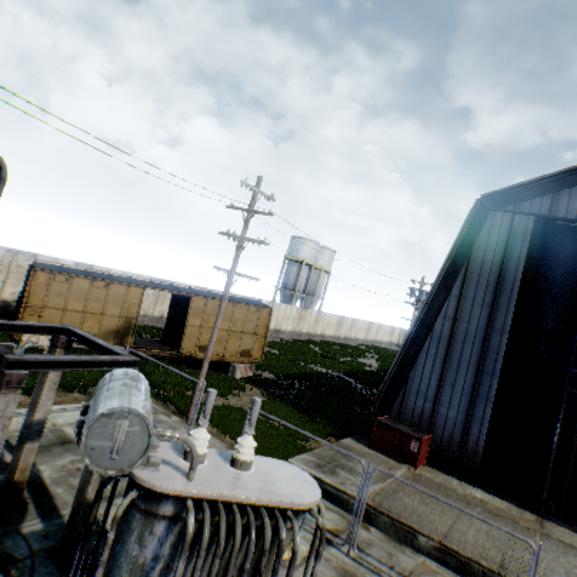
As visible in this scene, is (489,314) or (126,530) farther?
(489,314)

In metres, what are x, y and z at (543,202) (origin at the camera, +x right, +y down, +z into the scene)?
(10.18, -3.50, 17.79)

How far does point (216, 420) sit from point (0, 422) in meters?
11.8

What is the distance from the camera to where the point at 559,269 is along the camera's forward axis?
58.1ft

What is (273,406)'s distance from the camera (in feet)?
74.8

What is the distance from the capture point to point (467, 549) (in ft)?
41.4

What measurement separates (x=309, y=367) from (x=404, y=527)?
73.9 ft

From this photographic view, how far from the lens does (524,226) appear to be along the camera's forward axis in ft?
59.2

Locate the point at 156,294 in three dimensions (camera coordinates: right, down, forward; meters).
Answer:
(-9.82, 0.29, 34.56)

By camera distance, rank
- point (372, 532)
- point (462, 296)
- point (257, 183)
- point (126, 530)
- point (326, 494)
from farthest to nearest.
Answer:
1. point (462, 296)
2. point (257, 183)
3. point (326, 494)
4. point (372, 532)
5. point (126, 530)

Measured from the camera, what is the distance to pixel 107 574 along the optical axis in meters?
6.45

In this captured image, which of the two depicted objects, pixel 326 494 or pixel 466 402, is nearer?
pixel 326 494

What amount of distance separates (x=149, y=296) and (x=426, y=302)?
71.3ft

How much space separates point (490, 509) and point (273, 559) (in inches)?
469

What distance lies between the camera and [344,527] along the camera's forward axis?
42.7 feet

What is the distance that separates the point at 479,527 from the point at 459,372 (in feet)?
19.6

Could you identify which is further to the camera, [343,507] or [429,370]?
[429,370]

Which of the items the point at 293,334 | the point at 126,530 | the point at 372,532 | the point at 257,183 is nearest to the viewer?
the point at 126,530

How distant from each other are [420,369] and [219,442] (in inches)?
341

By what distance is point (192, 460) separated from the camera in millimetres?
6445

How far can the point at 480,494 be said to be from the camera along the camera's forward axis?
17.0 m

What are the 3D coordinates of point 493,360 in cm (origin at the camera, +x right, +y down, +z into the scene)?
(800, 270, 1814)

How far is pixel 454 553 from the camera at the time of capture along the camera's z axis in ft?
40.7
